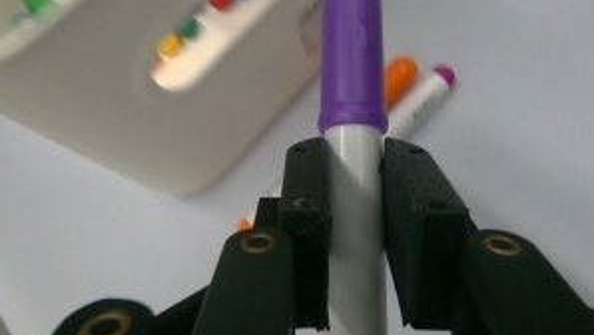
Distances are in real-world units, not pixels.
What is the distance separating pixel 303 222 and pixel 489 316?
32 millimetres

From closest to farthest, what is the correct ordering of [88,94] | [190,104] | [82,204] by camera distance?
1. [88,94]
2. [190,104]
3. [82,204]

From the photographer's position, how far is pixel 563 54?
23.5 centimetres

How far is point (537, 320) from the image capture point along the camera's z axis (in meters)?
0.053

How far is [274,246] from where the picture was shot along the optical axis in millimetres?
71

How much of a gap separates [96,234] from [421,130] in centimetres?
19.8

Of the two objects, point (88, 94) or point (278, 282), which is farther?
point (88, 94)

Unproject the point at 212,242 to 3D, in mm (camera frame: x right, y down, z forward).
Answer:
(-47, 41, 244)

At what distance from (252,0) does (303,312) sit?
0.825ft

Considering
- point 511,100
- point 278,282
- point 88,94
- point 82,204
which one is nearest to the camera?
point 278,282

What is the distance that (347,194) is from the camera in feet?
0.310

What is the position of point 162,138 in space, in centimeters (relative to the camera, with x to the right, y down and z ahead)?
(-5.8, -1.3, 18.9)

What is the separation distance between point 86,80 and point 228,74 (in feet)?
0.209

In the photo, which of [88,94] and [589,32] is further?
[589,32]

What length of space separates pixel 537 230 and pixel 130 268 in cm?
21.6

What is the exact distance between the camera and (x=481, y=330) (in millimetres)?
63

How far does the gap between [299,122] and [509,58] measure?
12.6cm

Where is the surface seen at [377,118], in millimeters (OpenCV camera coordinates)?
(19, -12, 103)

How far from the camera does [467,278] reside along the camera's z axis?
66mm

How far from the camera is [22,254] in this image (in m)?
0.268

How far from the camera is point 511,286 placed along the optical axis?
59 millimetres

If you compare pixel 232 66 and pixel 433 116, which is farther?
pixel 433 116

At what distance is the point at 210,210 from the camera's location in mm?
251
